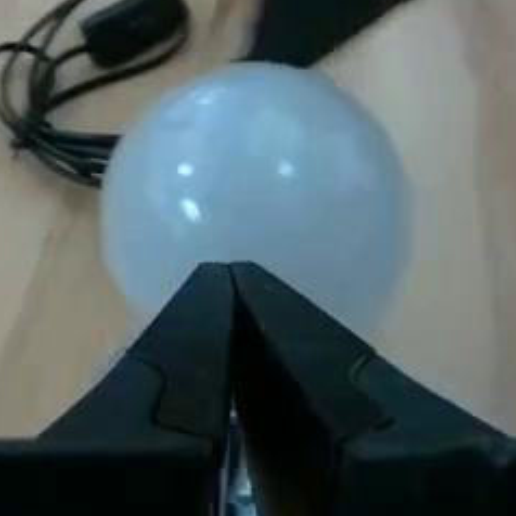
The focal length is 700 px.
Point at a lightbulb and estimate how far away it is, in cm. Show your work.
Location: (254, 176)
Edge pixels: (105, 180), (408, 205)
Size in pixels = sqrt((408 - 105)^2 + (205 - 180)^2) = 304 px
Real size: about 5.6 cm
Distance from the camera = focal length * real size / size in pixels = 700 * 5.6 / 304 = 12.9 cm
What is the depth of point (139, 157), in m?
0.129
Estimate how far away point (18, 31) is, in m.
0.386
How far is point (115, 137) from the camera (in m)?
0.324
